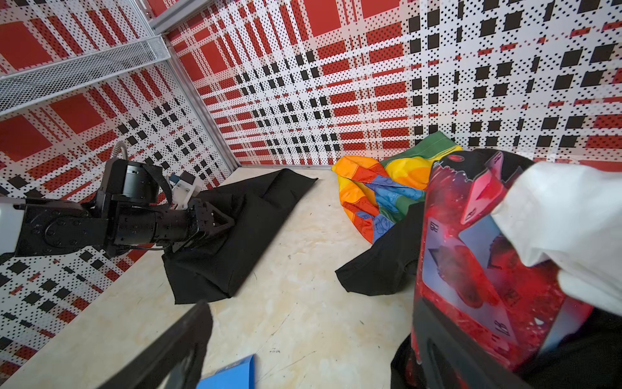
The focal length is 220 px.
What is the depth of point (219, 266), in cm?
42.0
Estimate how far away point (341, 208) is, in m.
0.494
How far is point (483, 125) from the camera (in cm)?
44.7
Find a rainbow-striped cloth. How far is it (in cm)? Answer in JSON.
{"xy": [381, 188], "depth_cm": 45.7}
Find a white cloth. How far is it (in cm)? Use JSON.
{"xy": [558, 214], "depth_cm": 16.0}
